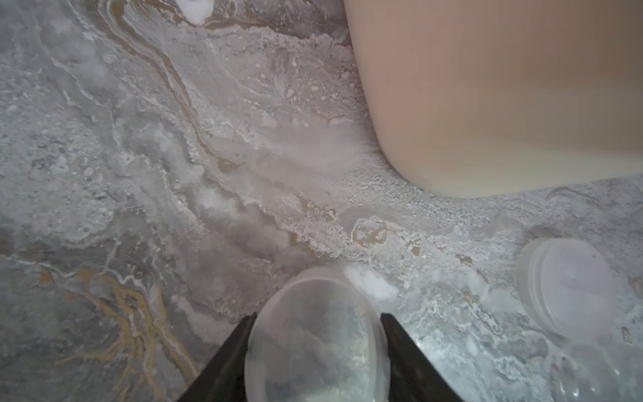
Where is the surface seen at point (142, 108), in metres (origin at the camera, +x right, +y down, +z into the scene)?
(-0.093, -0.044, 0.119)

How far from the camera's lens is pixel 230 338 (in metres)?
0.078

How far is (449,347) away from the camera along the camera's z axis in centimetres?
12.9

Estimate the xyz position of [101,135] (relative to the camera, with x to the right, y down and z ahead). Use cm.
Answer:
(-10.9, -2.9, 11.3)

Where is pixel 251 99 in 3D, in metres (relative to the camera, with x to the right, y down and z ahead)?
(-0.039, -0.053, 0.130)

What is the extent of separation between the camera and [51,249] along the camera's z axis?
0.103m

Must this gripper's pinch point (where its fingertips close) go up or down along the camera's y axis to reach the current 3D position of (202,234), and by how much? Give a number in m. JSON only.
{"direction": "up", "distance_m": 0.033}

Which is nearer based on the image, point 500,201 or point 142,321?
point 142,321

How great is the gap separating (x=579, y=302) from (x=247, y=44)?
0.859 ft

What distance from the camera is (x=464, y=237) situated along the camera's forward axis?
0.463ft

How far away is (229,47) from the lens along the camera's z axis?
0.132 metres

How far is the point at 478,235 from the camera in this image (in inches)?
5.62

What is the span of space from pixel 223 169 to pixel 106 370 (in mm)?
98

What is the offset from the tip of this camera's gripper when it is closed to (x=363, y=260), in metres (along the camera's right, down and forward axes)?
(0.025, -0.017, 0.032)

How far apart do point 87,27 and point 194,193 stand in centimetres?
10.1

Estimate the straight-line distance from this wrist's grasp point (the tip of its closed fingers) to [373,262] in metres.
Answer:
0.048

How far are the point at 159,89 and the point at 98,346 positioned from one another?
119 mm

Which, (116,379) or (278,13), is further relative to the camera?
(278,13)

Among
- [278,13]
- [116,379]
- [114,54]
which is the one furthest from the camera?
[278,13]

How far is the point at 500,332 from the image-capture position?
5.35 inches

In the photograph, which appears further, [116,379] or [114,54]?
[114,54]

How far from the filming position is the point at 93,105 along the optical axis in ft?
0.376

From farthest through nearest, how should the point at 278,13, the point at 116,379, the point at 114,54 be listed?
the point at 278,13 → the point at 114,54 → the point at 116,379

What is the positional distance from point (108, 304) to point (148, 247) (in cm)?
2.8

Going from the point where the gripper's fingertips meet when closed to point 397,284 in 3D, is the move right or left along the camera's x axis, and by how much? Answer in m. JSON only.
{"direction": "right", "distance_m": 0.044}

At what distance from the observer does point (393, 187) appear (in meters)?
0.137
